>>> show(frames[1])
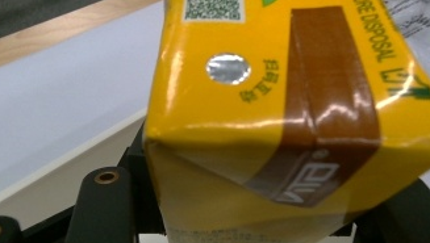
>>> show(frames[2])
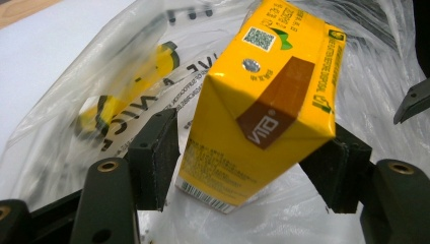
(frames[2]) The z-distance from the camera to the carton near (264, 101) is 6.2 centimetres.
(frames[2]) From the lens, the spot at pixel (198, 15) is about 24.9 centimetres away.
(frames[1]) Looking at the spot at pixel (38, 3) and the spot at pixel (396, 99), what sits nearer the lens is the spot at pixel (396, 99).
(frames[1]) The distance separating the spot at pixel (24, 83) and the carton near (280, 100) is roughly 28.0 centimetres.
